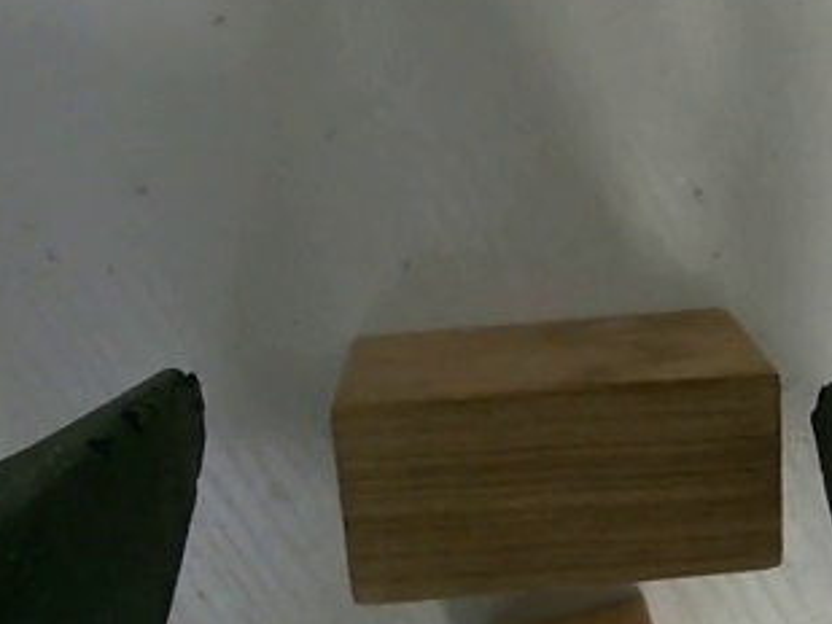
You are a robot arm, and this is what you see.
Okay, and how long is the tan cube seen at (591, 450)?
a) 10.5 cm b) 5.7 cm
b

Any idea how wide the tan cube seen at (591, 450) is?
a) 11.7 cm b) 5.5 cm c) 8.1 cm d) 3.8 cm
d

